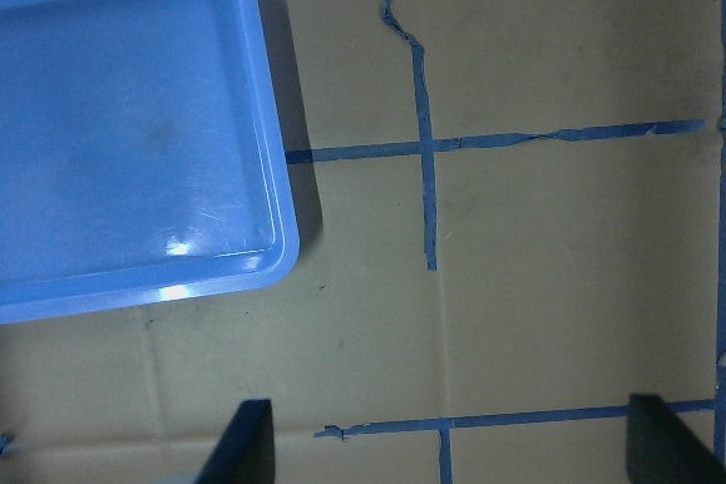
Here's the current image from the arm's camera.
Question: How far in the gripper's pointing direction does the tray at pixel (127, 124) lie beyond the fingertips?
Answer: ~31.3 cm.

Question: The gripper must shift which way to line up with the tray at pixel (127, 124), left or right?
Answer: Left.

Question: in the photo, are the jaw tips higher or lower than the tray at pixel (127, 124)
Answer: Lower.

